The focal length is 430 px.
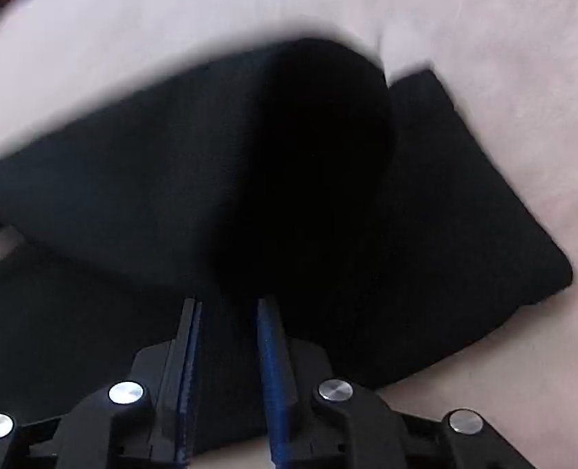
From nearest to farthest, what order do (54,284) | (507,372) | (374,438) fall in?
1. (374,438)
2. (507,372)
3. (54,284)

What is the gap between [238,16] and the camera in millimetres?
412

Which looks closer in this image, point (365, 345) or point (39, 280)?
point (365, 345)

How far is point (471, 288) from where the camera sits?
176 mm

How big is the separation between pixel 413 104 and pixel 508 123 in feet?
0.207

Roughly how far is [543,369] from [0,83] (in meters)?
0.871

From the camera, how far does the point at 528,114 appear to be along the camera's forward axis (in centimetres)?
23.0

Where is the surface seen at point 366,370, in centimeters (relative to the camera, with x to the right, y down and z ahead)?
(3.4, 5.8, 17.3)

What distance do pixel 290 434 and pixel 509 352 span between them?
142mm

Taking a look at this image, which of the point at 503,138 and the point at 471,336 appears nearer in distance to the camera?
the point at 471,336

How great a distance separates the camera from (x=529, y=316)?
0.176 meters

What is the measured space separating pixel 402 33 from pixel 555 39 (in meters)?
0.127

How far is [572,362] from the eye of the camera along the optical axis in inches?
6.23

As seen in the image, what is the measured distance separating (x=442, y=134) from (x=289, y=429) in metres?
0.196

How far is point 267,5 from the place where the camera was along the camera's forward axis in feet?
1.325

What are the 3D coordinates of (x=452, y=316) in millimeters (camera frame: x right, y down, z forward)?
(72, 36, 174)

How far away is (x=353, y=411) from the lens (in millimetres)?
75

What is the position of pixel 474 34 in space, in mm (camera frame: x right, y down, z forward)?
(147, -148, 279)

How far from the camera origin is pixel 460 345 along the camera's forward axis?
0.559 ft

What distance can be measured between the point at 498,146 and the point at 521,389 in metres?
0.137

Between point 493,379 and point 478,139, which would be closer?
point 493,379

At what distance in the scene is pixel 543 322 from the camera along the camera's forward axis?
172 millimetres

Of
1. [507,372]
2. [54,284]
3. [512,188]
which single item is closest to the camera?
[507,372]
